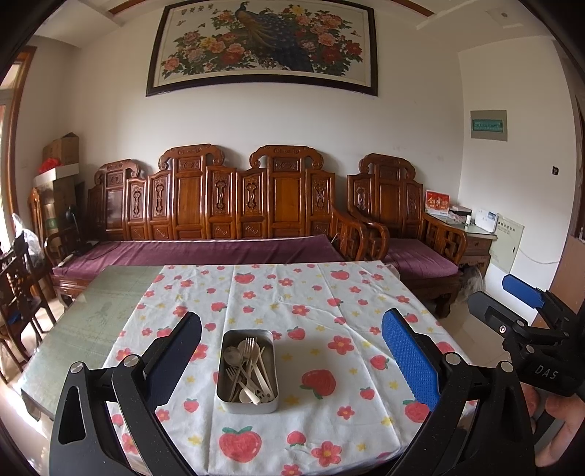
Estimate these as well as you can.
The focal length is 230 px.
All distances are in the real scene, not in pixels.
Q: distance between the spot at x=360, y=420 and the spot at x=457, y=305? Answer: roughly 1.62 metres
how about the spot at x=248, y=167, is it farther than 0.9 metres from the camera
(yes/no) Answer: yes
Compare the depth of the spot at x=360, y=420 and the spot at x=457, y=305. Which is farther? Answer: the spot at x=457, y=305
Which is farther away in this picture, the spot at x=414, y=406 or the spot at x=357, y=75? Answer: the spot at x=357, y=75
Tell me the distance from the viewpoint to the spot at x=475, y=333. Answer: roughly 1.24 metres
